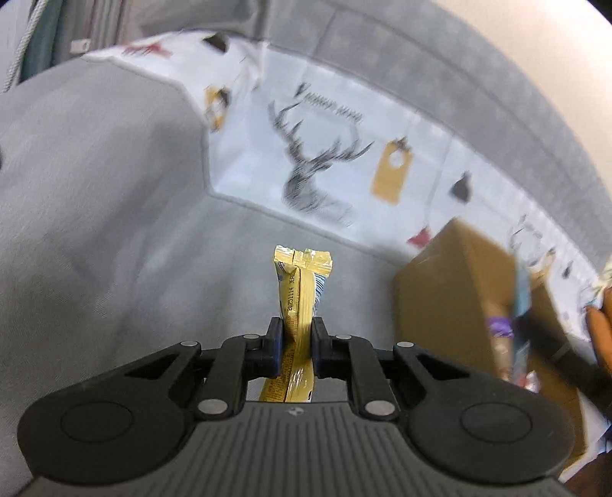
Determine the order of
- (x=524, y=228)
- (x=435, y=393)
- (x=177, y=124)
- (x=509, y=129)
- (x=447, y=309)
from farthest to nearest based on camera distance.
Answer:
(x=524, y=228) → (x=509, y=129) → (x=447, y=309) → (x=177, y=124) → (x=435, y=393)

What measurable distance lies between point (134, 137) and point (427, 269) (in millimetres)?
356

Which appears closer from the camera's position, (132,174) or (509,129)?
(132,174)

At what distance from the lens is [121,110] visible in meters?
0.166

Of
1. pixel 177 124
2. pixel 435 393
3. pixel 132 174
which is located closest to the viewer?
pixel 435 393

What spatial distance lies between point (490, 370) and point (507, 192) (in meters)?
0.530

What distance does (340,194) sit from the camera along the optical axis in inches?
18.53

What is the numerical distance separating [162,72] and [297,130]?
0.272 meters

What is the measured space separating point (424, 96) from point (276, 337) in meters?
0.542

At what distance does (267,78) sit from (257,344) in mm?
473

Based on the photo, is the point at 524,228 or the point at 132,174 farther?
the point at 524,228

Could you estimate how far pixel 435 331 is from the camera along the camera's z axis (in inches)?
11.36

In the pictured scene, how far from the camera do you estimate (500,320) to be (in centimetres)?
34.5

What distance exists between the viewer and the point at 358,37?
1.301ft

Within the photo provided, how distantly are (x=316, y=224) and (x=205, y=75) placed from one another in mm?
261

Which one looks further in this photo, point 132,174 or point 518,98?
point 518,98

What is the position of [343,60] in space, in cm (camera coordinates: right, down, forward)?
(8.1, -35.3, 42.1)

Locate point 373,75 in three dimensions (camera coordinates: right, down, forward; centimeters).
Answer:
(13.8, -33.1, 43.4)

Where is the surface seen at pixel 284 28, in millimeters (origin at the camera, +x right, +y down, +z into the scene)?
(-25, -405, 387)

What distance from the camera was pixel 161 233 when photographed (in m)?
0.280

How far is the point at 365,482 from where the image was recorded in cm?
3.8

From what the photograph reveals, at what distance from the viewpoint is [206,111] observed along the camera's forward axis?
276 millimetres

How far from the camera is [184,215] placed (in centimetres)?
32.1
